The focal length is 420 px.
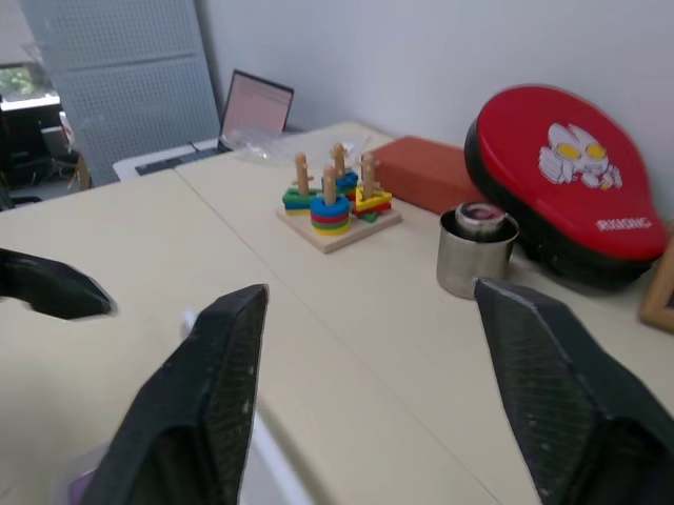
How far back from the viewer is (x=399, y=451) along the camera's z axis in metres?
0.29

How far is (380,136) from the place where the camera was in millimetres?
841

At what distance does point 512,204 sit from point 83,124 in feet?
4.81

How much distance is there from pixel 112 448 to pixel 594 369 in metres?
0.07

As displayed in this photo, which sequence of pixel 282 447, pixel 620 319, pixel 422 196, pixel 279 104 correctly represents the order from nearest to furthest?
pixel 282 447, pixel 620 319, pixel 422 196, pixel 279 104

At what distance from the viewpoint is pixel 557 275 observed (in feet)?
1.48

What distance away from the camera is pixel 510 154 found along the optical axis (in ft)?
1.43

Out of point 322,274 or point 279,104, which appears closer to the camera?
point 322,274

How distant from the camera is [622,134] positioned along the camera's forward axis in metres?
0.49

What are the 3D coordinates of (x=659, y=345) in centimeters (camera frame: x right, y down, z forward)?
(29.4, 8.2, 37.0)

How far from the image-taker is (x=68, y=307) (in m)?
0.20

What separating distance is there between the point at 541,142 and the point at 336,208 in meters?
0.24

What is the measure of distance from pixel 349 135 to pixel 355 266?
45.7cm

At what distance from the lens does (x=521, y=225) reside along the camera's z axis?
424 mm

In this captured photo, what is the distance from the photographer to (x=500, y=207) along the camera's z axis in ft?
1.43

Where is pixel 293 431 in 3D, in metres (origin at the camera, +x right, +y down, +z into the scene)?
(-0.028, 0.129, 0.301)

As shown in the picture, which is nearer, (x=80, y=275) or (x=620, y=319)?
(x=80, y=275)

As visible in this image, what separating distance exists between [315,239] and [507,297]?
1.400 ft

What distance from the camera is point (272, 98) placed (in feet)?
3.45

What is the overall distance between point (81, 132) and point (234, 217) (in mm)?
1138

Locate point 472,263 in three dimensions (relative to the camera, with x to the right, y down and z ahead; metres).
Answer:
(0.134, 0.009, 0.399)

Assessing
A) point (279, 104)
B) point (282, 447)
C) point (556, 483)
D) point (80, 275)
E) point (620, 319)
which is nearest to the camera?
point (556, 483)
